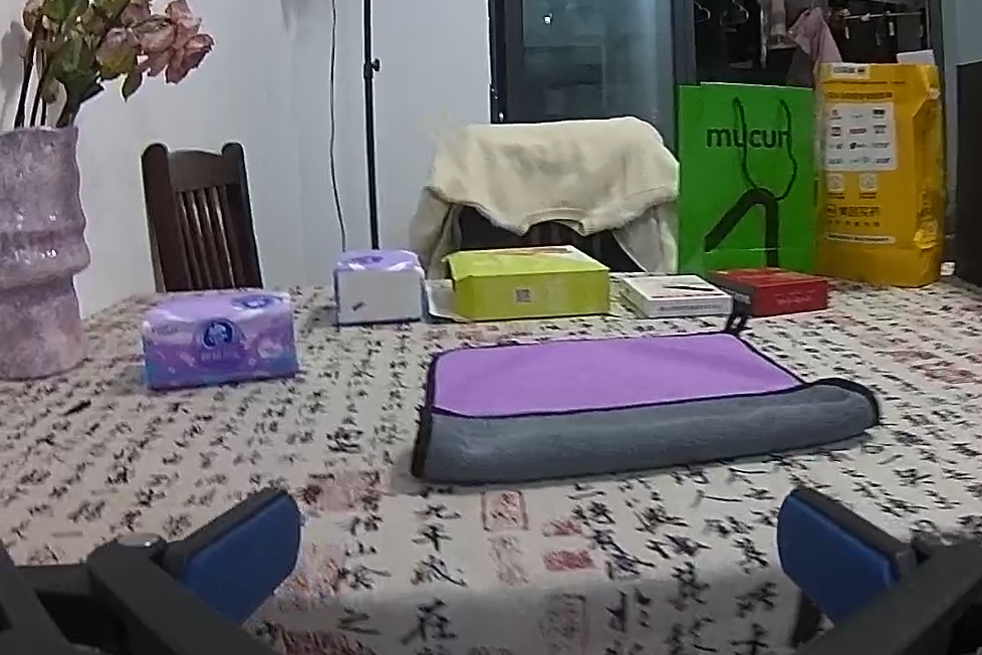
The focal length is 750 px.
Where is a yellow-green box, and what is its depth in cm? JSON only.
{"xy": [492, 281], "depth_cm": 82.8}
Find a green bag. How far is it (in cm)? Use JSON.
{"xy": [748, 173], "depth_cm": 96.5}
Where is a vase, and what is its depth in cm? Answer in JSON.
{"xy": [23, 186], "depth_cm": 58.6}
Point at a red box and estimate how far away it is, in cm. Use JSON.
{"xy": [776, 290], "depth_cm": 82.6}
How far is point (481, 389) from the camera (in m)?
0.580
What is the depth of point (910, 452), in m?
0.438
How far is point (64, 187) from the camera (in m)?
0.629
